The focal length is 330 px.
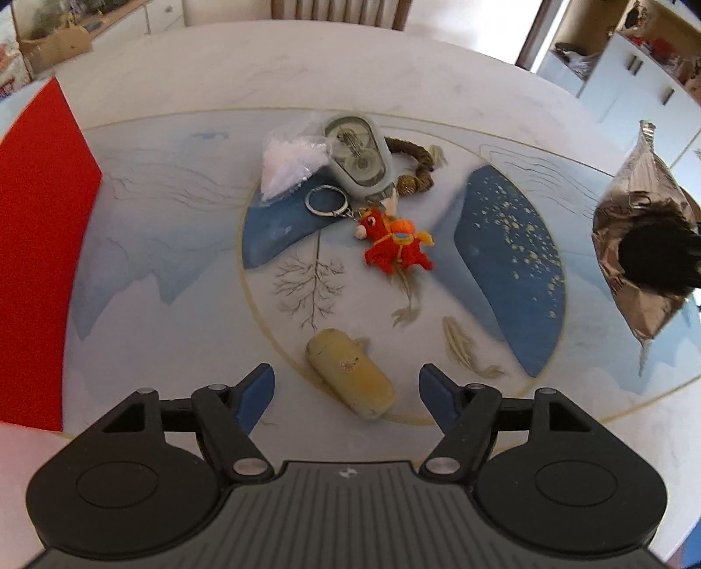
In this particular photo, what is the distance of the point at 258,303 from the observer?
18.1 cm

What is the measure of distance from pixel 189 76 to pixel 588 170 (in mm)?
497

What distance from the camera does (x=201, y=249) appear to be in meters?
0.192

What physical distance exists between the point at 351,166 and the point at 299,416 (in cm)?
16.3

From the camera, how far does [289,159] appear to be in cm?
20.2

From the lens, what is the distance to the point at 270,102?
10.67 inches

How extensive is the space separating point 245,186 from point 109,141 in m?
0.174

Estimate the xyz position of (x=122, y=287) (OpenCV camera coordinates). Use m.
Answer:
(-0.142, -0.003, 0.173)

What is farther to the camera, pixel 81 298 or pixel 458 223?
pixel 458 223

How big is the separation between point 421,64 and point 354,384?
0.415 m

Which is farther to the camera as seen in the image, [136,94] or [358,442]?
[136,94]

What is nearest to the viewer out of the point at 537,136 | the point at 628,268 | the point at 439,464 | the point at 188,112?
the point at 439,464

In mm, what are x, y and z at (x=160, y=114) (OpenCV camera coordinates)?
(-186, -177, 253)

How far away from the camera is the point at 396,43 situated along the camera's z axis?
15.01 inches

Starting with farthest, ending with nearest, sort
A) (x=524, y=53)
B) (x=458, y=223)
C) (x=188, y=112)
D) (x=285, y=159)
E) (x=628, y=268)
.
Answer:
1. (x=524, y=53)
2. (x=188, y=112)
3. (x=458, y=223)
4. (x=285, y=159)
5. (x=628, y=268)

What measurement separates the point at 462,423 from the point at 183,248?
0.611 feet

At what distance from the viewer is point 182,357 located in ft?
0.528

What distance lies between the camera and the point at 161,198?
20.6 cm

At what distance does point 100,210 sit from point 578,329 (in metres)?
0.377

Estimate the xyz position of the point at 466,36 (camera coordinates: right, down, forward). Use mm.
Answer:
(452, -969, 906)

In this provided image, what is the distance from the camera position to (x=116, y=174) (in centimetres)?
21.3

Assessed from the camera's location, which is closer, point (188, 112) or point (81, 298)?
point (81, 298)

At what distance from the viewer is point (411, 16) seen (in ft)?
2.769
